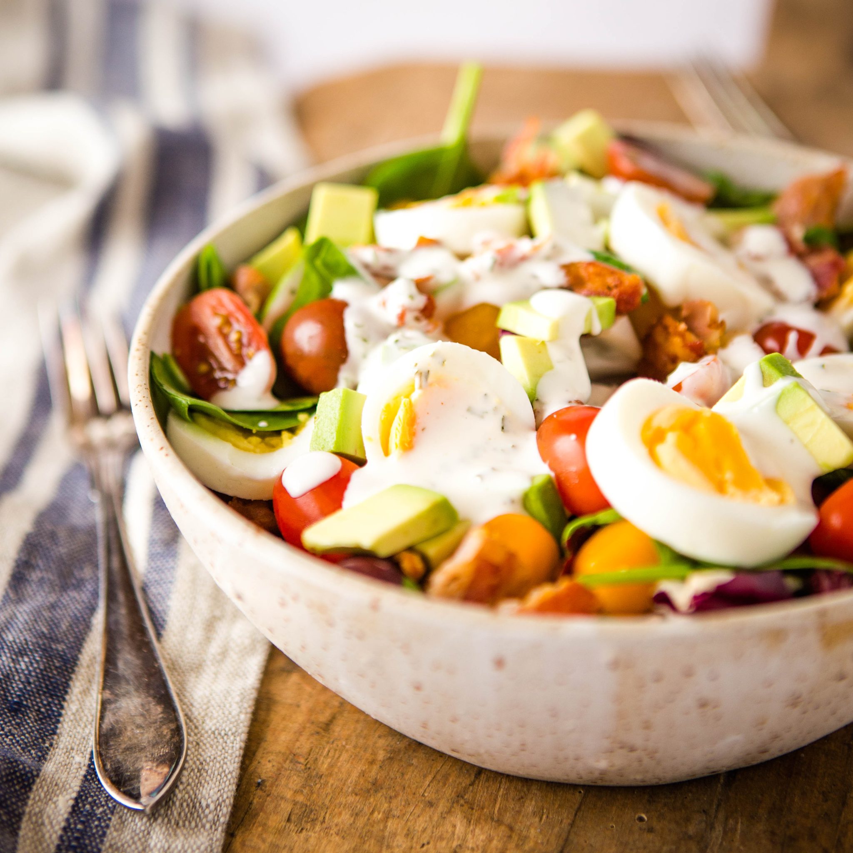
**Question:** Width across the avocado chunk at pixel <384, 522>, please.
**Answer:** ~1.4 centimeters

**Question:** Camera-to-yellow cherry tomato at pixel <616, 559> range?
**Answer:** ~28.4 centimeters

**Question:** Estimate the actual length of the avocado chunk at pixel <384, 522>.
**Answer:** ~3.4 centimeters

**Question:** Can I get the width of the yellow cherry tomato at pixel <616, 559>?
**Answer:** ~2.0 centimeters

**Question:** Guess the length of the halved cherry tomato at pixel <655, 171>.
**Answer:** ~3.8 centimeters

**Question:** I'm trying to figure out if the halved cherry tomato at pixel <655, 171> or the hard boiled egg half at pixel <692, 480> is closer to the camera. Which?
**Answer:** The hard boiled egg half

